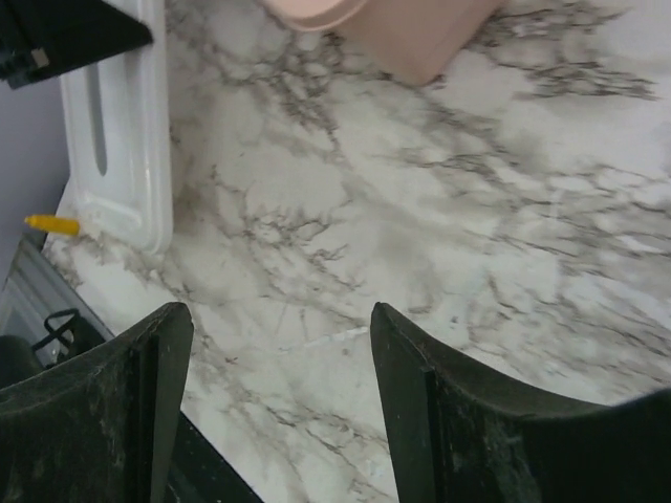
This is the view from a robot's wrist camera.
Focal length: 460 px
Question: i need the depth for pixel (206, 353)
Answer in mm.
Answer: 414

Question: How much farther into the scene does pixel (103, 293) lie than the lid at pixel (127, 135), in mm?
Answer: 141

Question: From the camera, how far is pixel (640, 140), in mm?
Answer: 270

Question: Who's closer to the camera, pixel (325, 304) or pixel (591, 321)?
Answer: pixel (591, 321)

